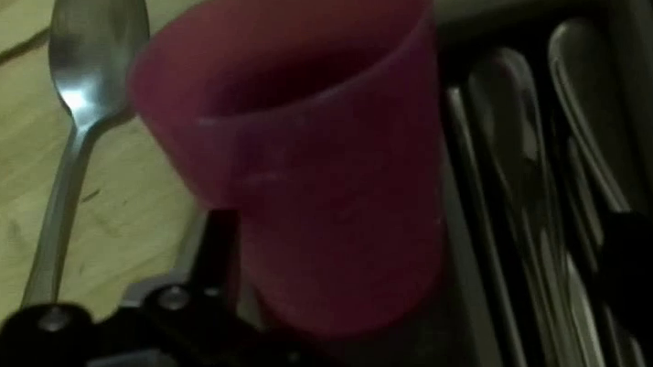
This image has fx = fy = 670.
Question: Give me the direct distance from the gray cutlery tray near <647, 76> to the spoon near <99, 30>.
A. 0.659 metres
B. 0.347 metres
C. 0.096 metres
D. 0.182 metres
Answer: D

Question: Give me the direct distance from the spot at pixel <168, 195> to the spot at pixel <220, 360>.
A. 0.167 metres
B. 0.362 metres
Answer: A

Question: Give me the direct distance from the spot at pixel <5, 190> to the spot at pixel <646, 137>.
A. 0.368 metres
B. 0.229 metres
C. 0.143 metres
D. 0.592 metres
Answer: B

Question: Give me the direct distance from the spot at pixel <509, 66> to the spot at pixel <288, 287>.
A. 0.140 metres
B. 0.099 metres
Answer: B

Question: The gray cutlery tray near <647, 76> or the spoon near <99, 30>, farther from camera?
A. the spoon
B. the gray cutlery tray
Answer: A

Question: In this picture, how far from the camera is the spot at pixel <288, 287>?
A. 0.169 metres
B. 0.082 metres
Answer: A

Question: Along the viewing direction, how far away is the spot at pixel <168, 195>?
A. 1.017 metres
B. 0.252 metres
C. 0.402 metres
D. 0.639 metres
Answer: B

